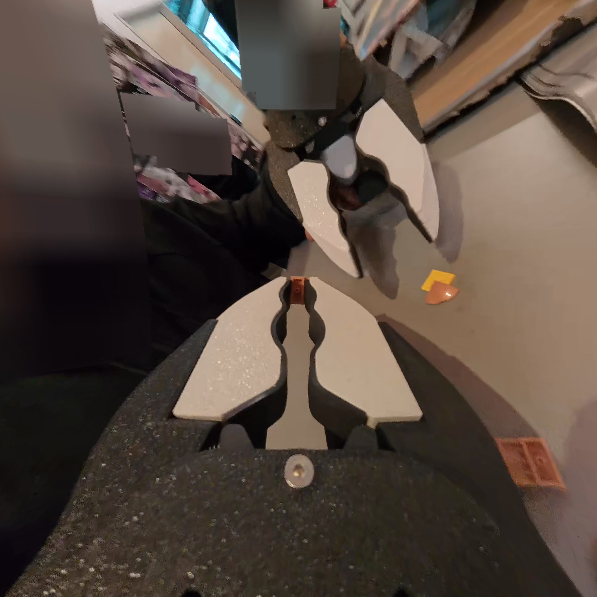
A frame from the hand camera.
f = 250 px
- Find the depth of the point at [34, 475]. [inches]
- Depth: 7.4 inches.
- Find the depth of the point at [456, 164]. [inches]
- Depth: 8.4 inches.
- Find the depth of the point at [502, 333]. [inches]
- Depth: 5.1 inches.
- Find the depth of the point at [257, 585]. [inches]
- Depth: 1.5 inches.
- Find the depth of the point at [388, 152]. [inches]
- Depth: 6.0 inches.
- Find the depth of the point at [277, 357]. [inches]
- Depth: 3.1 inches.
